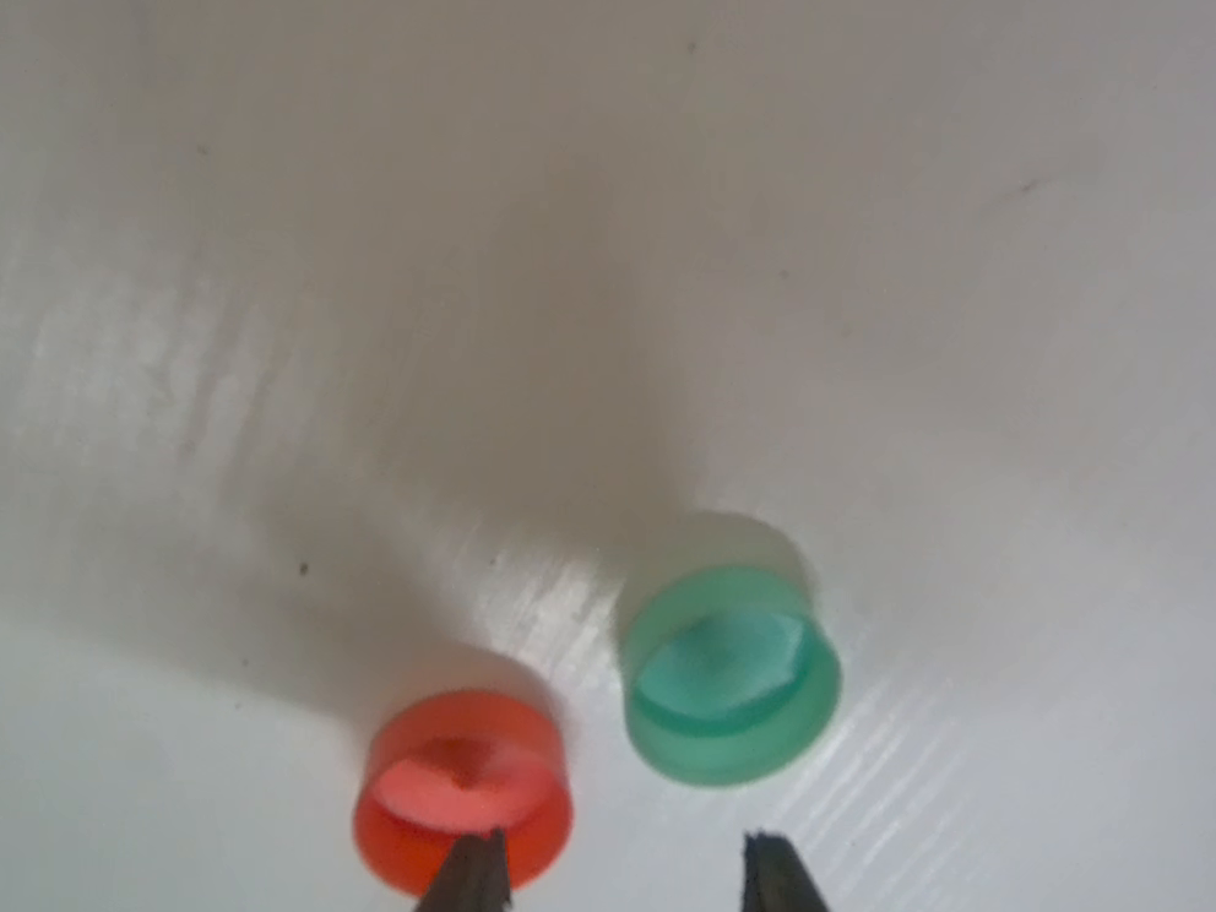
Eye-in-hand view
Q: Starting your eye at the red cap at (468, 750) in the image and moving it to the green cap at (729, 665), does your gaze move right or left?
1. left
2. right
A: 2.
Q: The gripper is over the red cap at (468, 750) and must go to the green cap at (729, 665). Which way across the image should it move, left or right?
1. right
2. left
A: 1.
